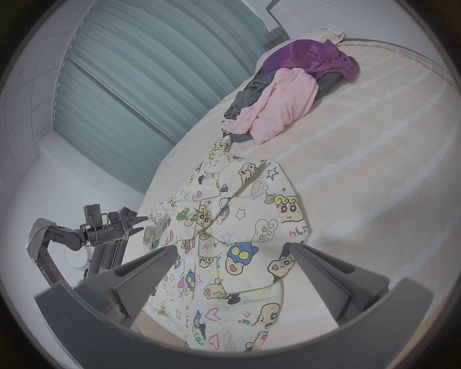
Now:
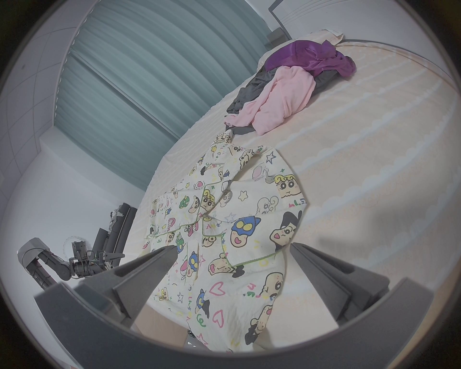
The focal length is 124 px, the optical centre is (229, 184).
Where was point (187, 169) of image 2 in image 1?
[185, 177]
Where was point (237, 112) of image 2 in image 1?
[234, 118]
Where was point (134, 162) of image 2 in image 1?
[133, 167]
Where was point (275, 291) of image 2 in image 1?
[271, 320]
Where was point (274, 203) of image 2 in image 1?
[273, 227]
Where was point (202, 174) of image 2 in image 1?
[200, 183]
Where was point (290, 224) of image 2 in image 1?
[290, 255]
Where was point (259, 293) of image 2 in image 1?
[254, 322]
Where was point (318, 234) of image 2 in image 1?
hidden
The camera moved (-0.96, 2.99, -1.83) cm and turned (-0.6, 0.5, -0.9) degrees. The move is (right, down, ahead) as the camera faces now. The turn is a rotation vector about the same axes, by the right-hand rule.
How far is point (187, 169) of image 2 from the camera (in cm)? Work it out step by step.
Same point in image 1: (185, 177)
Lens distortion: small
Corrected for the turn = (185, 177) rotated by (0.6, -0.5, 0.9) degrees = (184, 175)
Shift in y = 175 − 169 = 6 px, too small to triangulate
Depth ≈ 53.9 cm
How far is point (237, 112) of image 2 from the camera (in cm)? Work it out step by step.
Same point in image 1: (234, 118)
Lens distortion: too large to triangulate
Depth ≈ 42.8 cm
